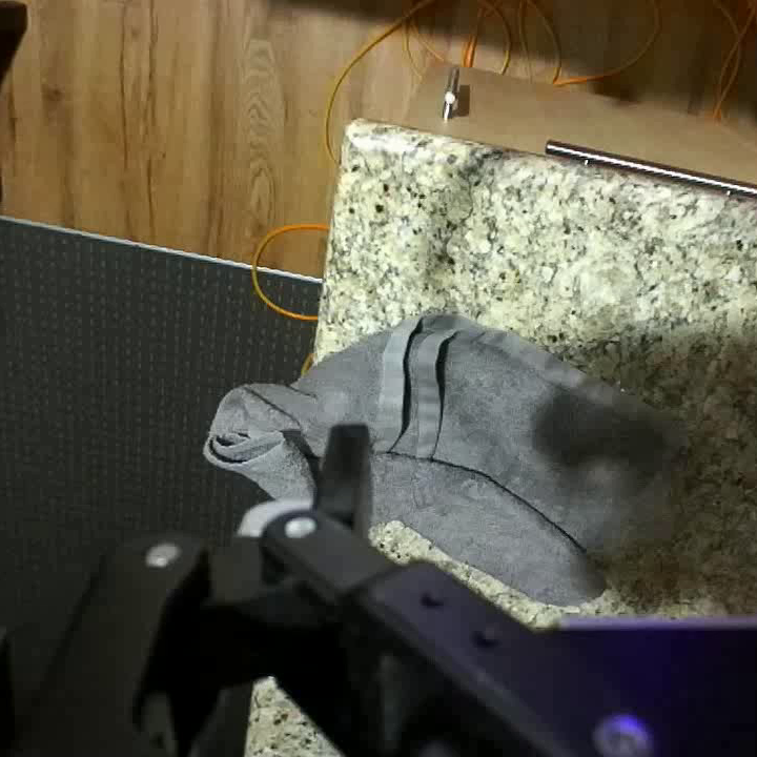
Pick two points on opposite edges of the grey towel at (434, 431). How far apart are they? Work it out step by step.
Physical size: about 36.8 cm
Edge pixels: (301, 379), (670, 523)
Size in pixels = sqrt((670 - 301)^2 + (523 - 379)^2) = 396 px
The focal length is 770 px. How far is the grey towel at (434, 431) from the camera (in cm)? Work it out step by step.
Distance = focal length * physical size / size in pixels = 770 * 36.8 / 396 = 71.6 cm
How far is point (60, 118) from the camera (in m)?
1.46
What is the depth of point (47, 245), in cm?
153.2
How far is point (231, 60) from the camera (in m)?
1.40
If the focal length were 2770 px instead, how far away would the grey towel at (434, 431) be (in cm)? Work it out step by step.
Distance = focal length * physical size / size in pixels = 2770 * 36.8 / 396 = 257.4 cm
